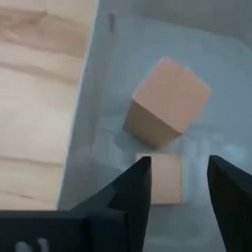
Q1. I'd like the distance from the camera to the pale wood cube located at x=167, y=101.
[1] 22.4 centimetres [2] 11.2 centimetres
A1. [2] 11.2 centimetres

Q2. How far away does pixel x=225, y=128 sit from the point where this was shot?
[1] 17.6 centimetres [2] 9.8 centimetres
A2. [1] 17.6 centimetres

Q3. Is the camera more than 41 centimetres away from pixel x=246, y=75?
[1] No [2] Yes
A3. [1] No

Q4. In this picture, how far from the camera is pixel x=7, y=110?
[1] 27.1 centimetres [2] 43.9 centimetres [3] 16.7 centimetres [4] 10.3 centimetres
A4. [3] 16.7 centimetres

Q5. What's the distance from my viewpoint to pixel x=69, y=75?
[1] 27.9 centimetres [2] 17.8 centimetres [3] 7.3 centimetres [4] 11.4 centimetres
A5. [2] 17.8 centimetres

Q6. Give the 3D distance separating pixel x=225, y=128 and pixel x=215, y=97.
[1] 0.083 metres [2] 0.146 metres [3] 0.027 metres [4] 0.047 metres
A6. [3] 0.027 metres

